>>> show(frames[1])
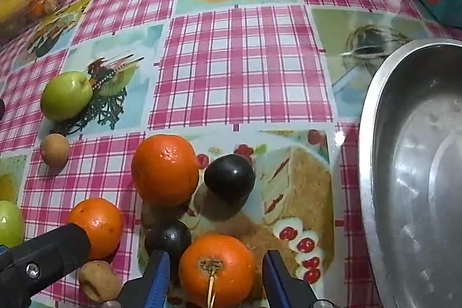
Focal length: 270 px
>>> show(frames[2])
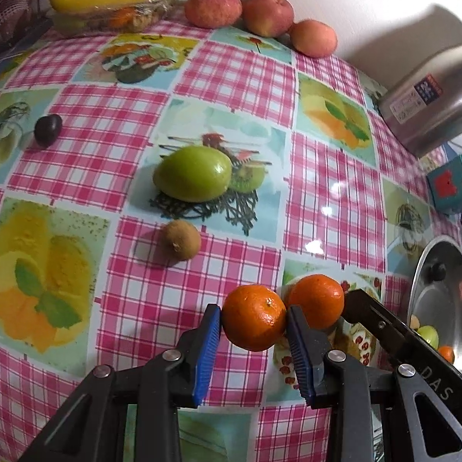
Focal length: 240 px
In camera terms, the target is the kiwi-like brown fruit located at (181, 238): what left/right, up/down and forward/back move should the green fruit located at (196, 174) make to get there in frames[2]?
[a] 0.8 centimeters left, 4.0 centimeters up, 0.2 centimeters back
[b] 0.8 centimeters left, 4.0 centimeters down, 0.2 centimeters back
b
